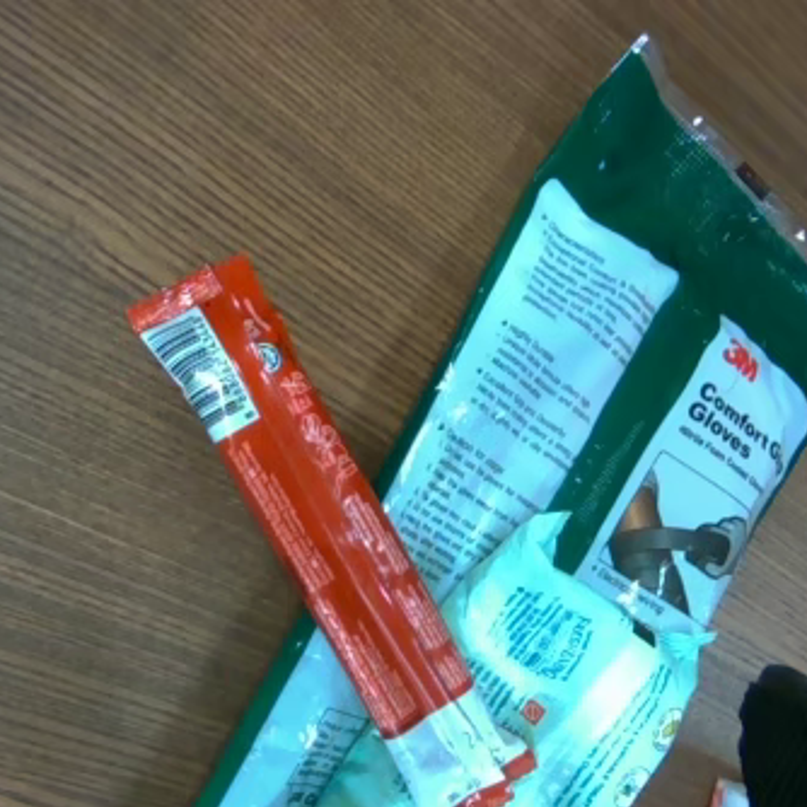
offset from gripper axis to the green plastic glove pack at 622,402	right: 8.2cm, down: 2.0cm
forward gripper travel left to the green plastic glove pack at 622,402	14.1cm
